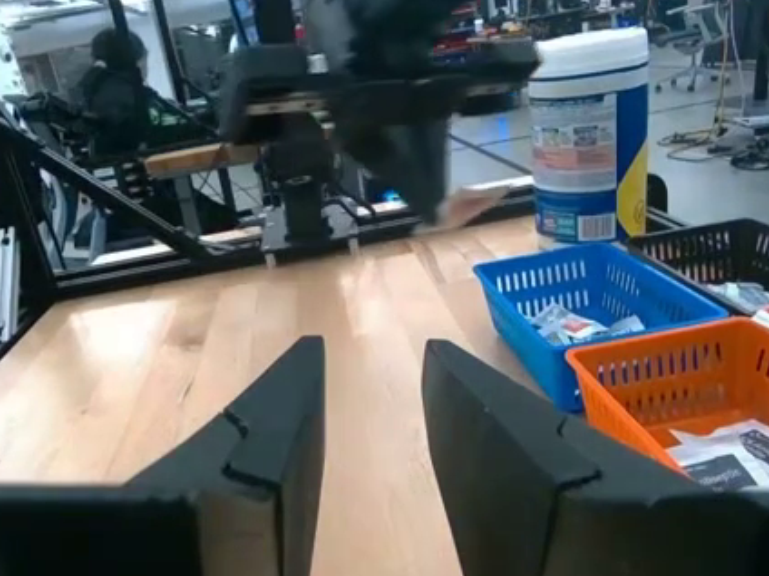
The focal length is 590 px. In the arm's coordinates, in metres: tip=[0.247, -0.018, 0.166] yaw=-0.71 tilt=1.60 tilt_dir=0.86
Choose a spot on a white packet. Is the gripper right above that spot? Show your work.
White packet: pixel (717, 464)
Spot straight below the gripper: below the picture
Offset right in the picture ≈ 0.171 m
Offset up in the picture ≈ 0.163 m
Picture right, in the arm's axes = (cos(yaw), sin(yaw)) = (cos(-0.71), sin(-0.71)) = (0.758, -0.652)
Picture up, in the arm's axes = (-sin(yaw), cos(yaw)) = (0.652, 0.758)
Move = offset right · picture right + offset up · picture up = 0.171 · (0.758, -0.652) + 0.163 · (0.652, 0.758) = (0.236, 0.012) m
Goal = tip + move = (0.247, -0.018) + (0.236, 0.012) = (0.483, -0.006) m
Length of the move = √(0.236² + 0.012²) = 0.236 m
Lined up (within 0.02 m)? 0.236 ≥ 0.02, so no
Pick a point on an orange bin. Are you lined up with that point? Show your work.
Orange bin: pixel (710, 375)
Spot straight below the gripper: below the picture
Offset right in the picture ≈ 0.207 m
Offset up in the picture ≈ 0.228 m
Picture right, in the arm's axes = (cos(yaw), sin(yaw)) = (cos(-0.71), sin(-0.71)) = (0.758, -0.652)
Picture up, in the arm's axes = (-sin(yaw), cos(yaw)) = (0.652, 0.758)
Move = offset right · picture right + offset up · picture up = 0.207 · (0.758, -0.652) + 0.228 · (0.652, 0.758) = (0.306, 0.038) m
Goal = tip + move = (0.247, -0.018) + (0.306, 0.038) = (0.553, 0.020) m
Length of the move = √(0.306² + 0.038²) = 0.308 m
Lined up (within 0.02 m)? 0.308 ≥ 0.02, so no
